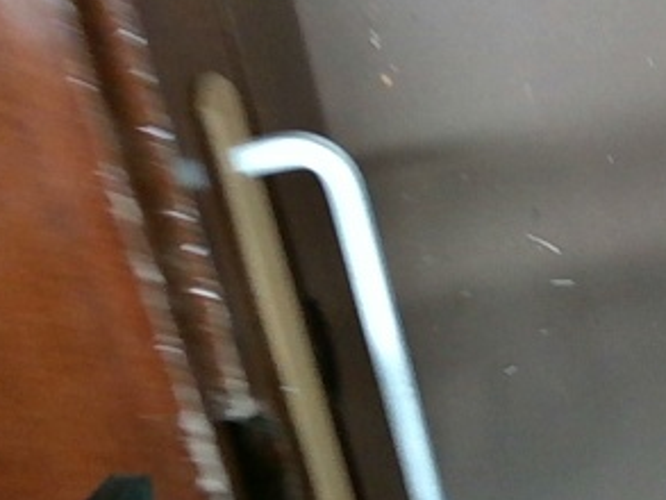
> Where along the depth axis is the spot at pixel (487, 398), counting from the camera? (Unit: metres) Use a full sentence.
The spot at pixel (487, 398) lies at roughly 0.427m from the camera.
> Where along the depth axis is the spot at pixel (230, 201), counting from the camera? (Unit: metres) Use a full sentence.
The spot at pixel (230, 201) lies at roughly 0.240m from the camera.
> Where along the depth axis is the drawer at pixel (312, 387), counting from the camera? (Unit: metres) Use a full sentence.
The drawer at pixel (312, 387) lies at roughly 0.259m from the camera.
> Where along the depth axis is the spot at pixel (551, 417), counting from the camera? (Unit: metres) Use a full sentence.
The spot at pixel (551, 417) lies at roughly 0.425m from the camera.
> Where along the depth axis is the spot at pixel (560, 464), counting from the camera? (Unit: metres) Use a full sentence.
The spot at pixel (560, 464) lies at roughly 0.433m from the camera.
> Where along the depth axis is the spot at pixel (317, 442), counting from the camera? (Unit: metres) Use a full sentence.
The spot at pixel (317, 442) lies at roughly 0.257m from the camera.
